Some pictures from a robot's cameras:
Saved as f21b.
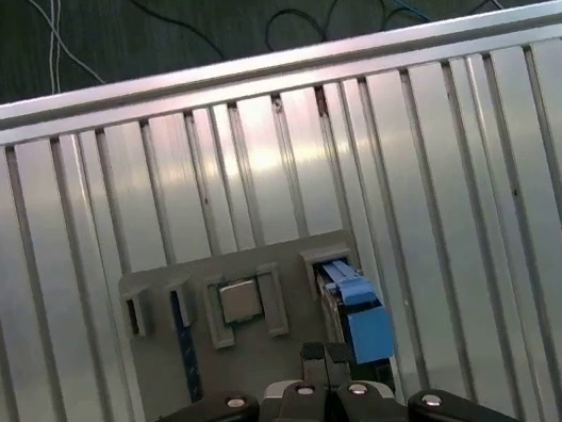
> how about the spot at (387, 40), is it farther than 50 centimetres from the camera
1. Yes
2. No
2
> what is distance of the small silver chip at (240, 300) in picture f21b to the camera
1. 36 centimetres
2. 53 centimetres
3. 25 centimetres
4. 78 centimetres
1
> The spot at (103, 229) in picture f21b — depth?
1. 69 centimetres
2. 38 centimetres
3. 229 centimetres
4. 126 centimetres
2
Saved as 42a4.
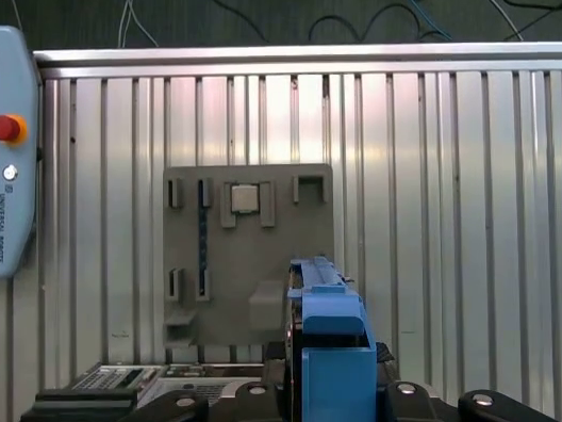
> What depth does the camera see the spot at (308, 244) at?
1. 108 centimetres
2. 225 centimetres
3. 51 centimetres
3
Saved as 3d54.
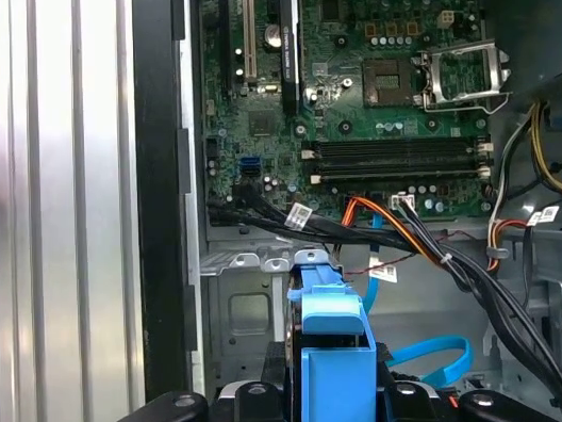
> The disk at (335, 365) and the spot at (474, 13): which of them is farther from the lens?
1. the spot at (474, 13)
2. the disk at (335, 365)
1
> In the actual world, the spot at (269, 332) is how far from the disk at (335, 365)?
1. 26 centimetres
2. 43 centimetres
1
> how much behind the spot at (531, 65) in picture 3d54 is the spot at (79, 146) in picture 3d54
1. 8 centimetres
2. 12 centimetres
1
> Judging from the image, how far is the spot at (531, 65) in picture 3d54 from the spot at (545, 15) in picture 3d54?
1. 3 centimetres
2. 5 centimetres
1
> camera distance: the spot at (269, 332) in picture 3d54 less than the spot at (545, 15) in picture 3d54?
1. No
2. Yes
1
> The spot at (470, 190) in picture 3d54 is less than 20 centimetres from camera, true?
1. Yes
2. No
2
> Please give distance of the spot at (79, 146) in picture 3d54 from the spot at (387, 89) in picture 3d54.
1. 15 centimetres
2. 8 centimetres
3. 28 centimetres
3
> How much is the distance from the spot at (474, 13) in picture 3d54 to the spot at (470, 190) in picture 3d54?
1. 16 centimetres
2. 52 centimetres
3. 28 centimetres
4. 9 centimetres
1
